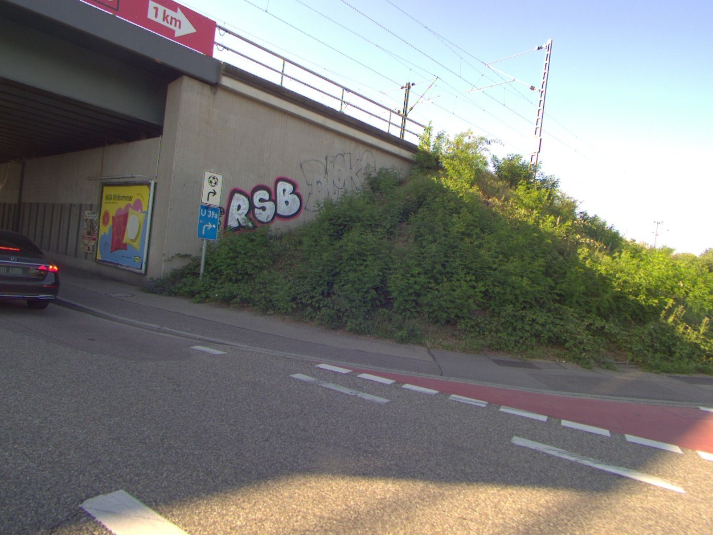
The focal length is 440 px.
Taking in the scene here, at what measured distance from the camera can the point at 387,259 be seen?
11090 mm

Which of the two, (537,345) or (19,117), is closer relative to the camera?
(537,345)

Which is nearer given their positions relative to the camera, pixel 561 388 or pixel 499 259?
pixel 561 388

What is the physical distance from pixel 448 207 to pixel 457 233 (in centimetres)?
225

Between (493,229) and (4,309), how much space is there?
11.6 meters

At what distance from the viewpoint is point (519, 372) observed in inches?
320

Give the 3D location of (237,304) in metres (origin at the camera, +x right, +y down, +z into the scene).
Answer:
(-2.96, 0.89, 10.95)

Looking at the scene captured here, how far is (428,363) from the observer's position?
794 centimetres

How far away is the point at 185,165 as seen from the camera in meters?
13.0

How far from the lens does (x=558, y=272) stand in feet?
39.5

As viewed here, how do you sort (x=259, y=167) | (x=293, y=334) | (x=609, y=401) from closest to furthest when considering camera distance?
(x=609, y=401) → (x=293, y=334) → (x=259, y=167)

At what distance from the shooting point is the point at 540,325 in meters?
10.3

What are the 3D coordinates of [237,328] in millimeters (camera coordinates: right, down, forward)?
(-2414, 1200, 8981)

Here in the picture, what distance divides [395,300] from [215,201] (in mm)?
5855

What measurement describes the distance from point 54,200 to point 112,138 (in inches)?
197

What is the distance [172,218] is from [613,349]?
1222cm

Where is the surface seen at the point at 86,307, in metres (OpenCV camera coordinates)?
(-5.82, 0.84, 9.59)

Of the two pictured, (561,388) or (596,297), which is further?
(596,297)

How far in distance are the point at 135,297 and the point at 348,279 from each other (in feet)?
18.1

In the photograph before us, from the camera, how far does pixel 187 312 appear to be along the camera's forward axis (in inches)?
392

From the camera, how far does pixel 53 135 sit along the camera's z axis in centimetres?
1766

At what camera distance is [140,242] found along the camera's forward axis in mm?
13689

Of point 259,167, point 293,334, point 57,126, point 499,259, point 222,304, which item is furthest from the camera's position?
point 57,126
